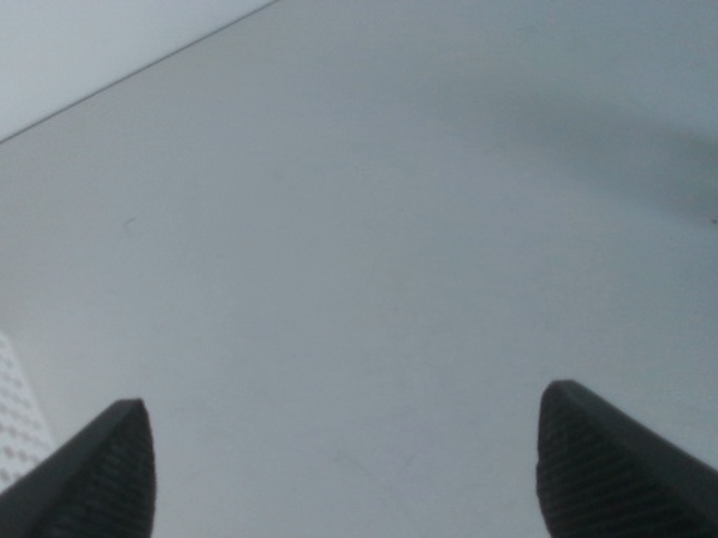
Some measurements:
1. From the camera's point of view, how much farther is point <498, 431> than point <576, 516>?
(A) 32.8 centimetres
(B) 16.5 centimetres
A
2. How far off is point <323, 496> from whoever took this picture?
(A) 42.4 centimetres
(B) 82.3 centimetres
A
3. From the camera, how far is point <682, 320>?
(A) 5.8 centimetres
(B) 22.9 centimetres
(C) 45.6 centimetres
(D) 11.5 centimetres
C
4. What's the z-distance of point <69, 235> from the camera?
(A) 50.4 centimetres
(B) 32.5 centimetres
A
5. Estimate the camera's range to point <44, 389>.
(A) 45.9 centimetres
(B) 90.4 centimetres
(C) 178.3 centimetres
A
